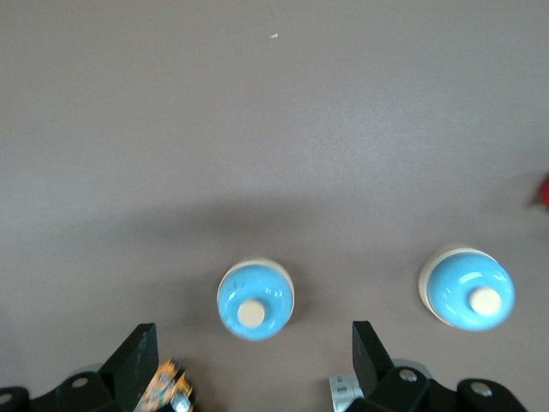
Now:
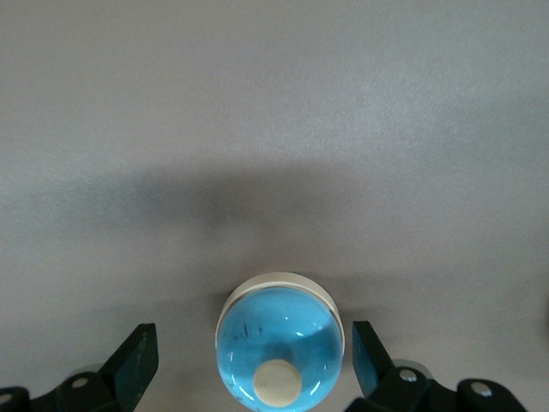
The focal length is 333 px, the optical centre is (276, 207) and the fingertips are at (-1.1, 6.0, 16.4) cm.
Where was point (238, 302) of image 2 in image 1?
[231, 273]
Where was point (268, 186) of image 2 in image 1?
[256, 207]
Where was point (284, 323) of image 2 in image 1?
[257, 282]
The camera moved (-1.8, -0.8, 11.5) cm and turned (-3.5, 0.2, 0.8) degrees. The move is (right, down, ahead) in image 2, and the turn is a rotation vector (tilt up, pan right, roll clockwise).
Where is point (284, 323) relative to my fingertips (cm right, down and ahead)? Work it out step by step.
In image 1: (257, 282)
Lens distortion: small
Corrected for the turn = (257, 282) rotated by (3.5, -0.2, -0.8) degrees = (257, 261)
Disparity in y = 261 - 323 = -62 px
Pixels from centre = 261 - 207 = 54 px
Depth = (focal length * move down - pixels from centre * move ahead) / disparity = (333 * (-0.8) - 54 * 11.5) / (-62) = (-266.4 - 621) / (-62) = -887.4 / (-62) = 14.3 cm
Right of the camera = (x - centre x) * depth / focal length = (284 - 276) * 14.3 / 333 = 0.3 cm
Down from the camera = (y - centre y) * depth / focal length = (323 - 207) * 14.3 / 333 = 5.0 cm
From the fingertips = (right, down, depth) - fingertips = (0.3, 5.0, 14.3) - (-1.1, 6.0, 16.4) = (1.4, -1.0, -2.1) cm
If I closed now, would that point be between the fingertips? maybe
